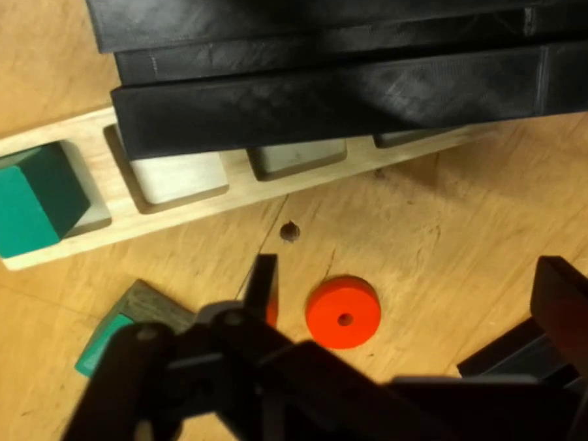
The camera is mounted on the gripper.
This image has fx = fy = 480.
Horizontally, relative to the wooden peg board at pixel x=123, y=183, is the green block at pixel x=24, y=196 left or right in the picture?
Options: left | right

left

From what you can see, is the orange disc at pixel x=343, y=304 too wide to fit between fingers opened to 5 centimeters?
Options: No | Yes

No

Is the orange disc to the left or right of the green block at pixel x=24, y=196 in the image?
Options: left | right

right

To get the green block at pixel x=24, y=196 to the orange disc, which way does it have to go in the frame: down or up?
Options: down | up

down

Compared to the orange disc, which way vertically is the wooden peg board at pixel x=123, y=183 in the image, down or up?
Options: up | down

up

